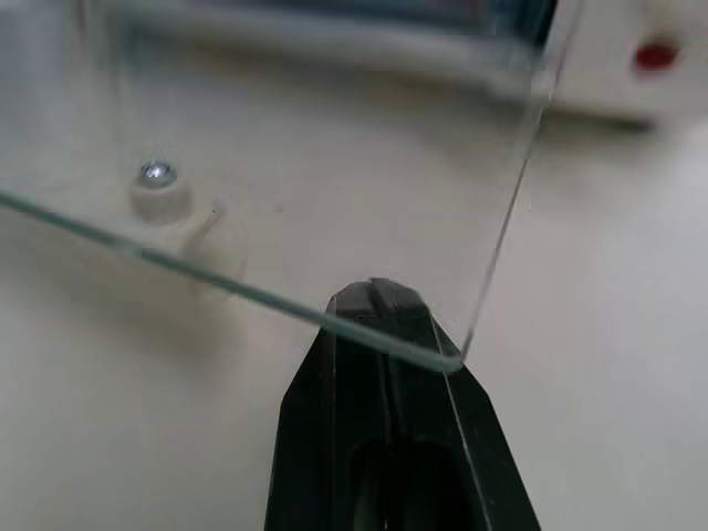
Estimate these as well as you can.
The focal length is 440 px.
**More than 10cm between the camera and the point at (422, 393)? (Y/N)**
N

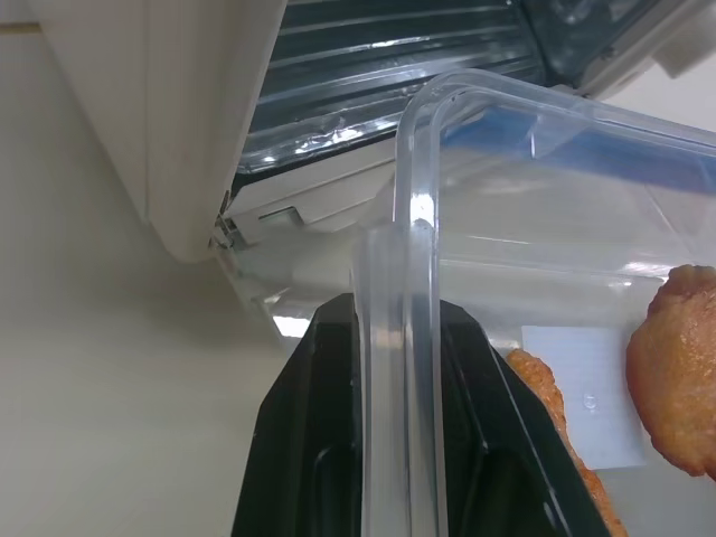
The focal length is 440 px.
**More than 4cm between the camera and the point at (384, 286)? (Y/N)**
Y

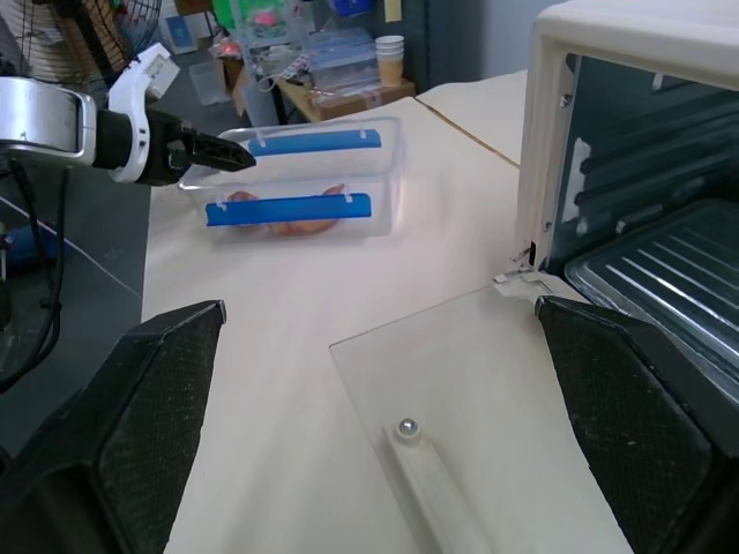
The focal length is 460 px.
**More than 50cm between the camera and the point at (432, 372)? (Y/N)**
N

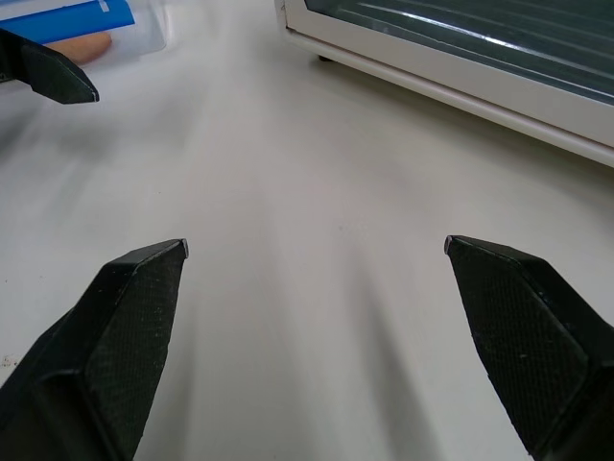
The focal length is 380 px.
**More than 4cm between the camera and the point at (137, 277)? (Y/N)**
Y

